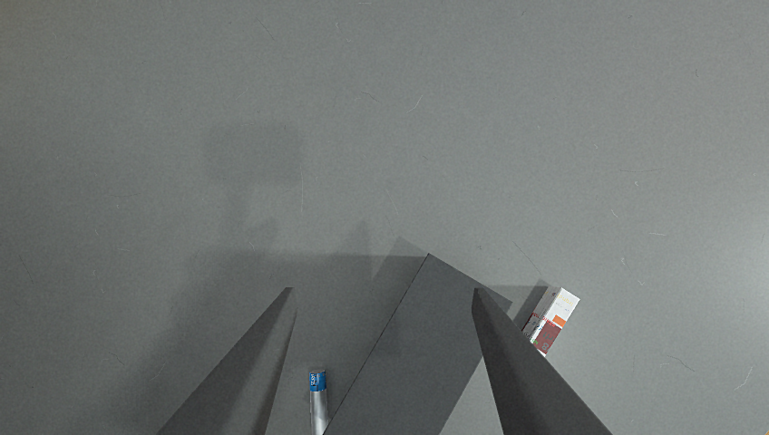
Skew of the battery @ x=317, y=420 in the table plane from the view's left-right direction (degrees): 85°
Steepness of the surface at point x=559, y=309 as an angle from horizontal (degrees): 0°
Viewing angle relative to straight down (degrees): 11°
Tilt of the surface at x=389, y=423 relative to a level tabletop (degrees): 0°
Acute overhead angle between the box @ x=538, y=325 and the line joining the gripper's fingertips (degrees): 56°
